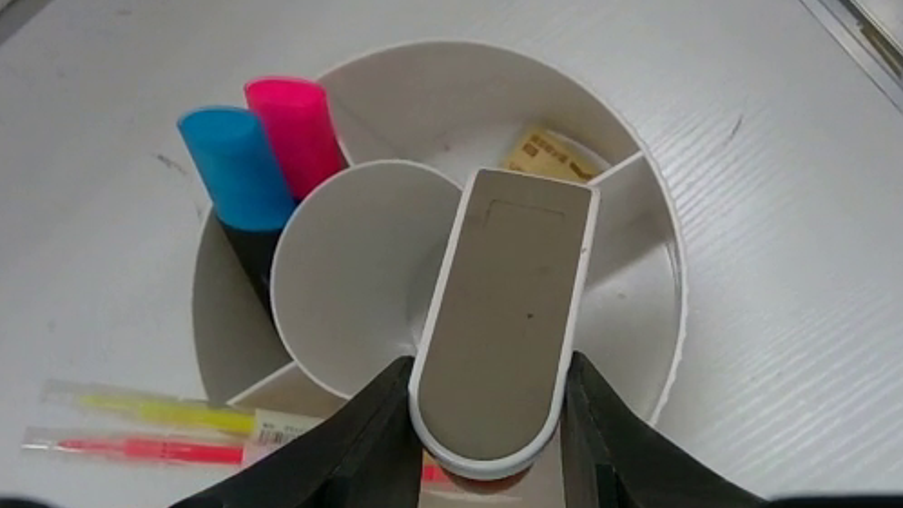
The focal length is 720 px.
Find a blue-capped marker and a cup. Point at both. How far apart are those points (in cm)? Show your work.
Blue-capped marker: at (227, 140), depth ≈ 18.9 cm
Cup: at (363, 244), depth ≈ 20.8 cm
Gap across the image ≈ 4.1 cm
Depth gap = 20.8 - 18.9 = 1.9 cm
Total distance = √(gap across the image² + depth gap²) = √(4.1² + 1.9²) = 4.5 cm
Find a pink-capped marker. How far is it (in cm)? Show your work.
Location: (291, 107)
Edges: (270, 143), (329, 114)
Span in pixels = √((329 - 270)² + (143 - 114)²) = 66 px
True span ≈ 1.8 cm
Distance from the camera = focal length · true span / span in pixels = 720 · 1.8 / 66 = 19.6 cm
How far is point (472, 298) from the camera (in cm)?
13.5
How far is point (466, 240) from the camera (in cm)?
14.2
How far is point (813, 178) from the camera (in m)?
0.276
